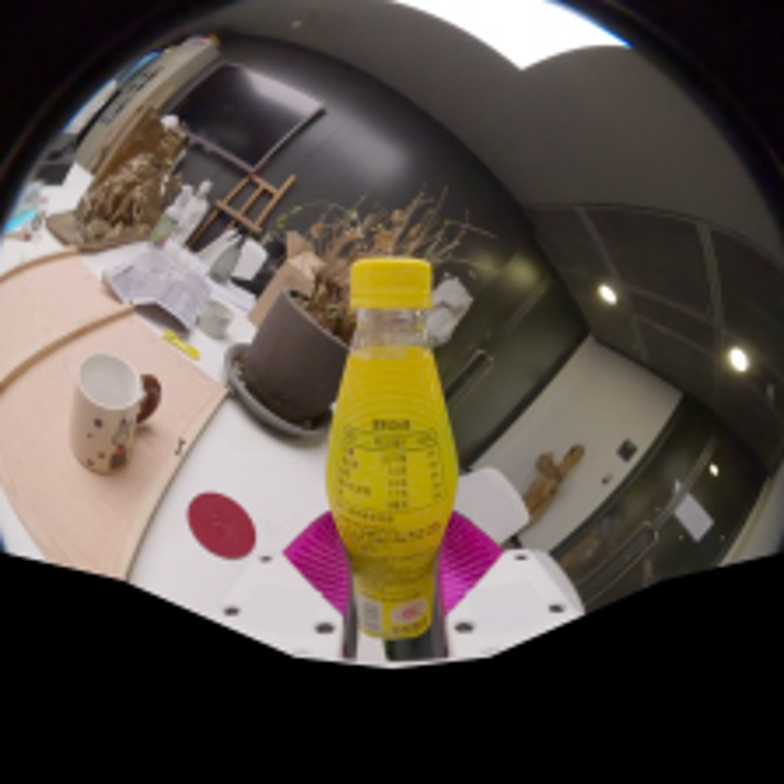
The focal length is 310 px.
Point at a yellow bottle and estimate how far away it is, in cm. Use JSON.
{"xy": [393, 460], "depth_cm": 10.0}
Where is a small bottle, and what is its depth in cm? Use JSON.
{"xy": [169, 218], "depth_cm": 61.5}
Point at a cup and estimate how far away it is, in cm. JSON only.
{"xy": [215, 320], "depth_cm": 59.0}
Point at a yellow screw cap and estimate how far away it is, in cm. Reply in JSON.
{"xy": [390, 285], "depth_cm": 9.7}
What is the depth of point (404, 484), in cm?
10.1
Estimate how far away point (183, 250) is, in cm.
83.8
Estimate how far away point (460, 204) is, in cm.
238.9
